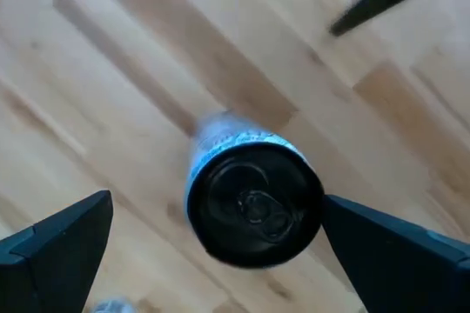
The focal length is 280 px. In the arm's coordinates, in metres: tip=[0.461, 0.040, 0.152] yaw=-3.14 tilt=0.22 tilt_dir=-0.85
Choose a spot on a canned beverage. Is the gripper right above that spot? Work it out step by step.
Canned beverage: at (254, 196)
Going straight down, the gripper lands at: (224, 203)
Error right in the picture ≈ 0.012 m
Error up in the picture ≈ 0.005 m
Picture right, in the arm's axes = (cos(yaw), sin(yaw)) = (cos(-3.14), sin(-3.14)) = (-1.000, -0.002)
Picture up, in the arm's axes = (-sin(yaw), cos(yaw)) = (0.002, -1.000)
Move = error right × picture right + error up × picture up = 0.012 × (-1.000, -0.002) + 0.005 × (0.002, -1.000) = (-0.012, -0.005) m
New position = tip + move = (0.461, 0.040) + (-0.012, -0.005) = (0.449, 0.035) m
Distance to move = √((-0.012)² + (-0.005)²) = 0.013 m
Lined up (within 0.02 m)? 0.013 < 0.02, so yes
